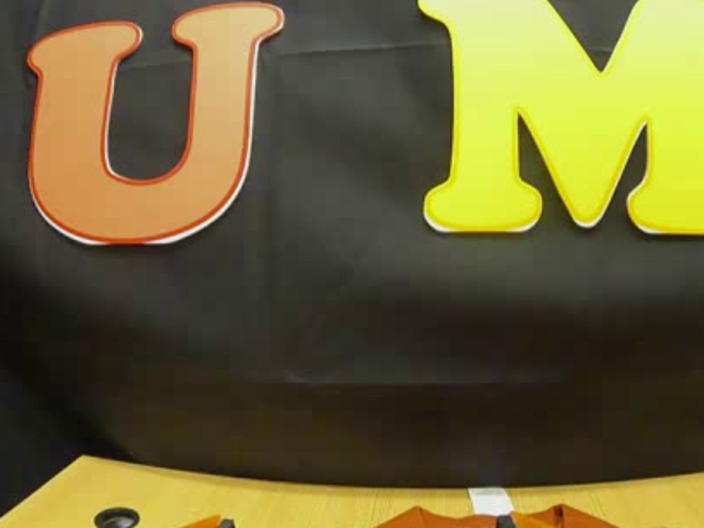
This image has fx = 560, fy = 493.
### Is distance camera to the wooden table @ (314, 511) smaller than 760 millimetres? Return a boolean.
True

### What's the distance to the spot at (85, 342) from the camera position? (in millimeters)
That's 569 millimetres.

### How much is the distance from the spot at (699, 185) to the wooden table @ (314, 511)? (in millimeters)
~563 millimetres

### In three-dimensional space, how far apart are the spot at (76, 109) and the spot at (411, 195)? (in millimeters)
approx 381 millimetres

